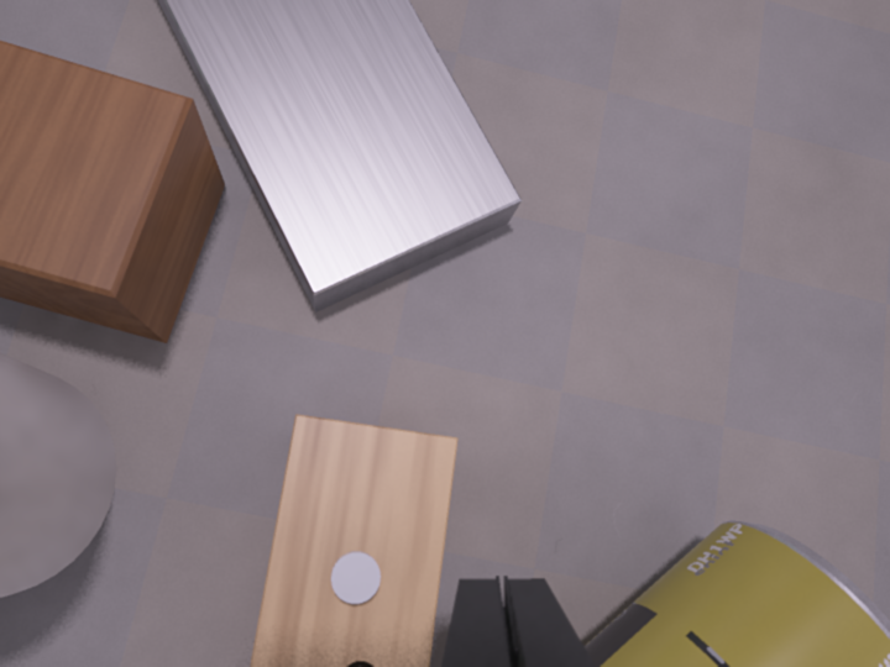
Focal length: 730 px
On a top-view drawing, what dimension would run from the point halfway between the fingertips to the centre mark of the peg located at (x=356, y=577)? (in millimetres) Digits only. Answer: 28
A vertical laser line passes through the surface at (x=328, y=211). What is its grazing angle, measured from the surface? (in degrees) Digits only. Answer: 90
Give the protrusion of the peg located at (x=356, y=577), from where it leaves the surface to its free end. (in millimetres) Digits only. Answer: 7
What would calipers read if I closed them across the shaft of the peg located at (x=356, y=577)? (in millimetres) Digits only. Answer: 13
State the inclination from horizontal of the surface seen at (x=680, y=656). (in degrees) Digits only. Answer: 49
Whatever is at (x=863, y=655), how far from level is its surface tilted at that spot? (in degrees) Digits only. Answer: 2
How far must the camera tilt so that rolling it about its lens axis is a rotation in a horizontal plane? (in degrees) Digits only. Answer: 15
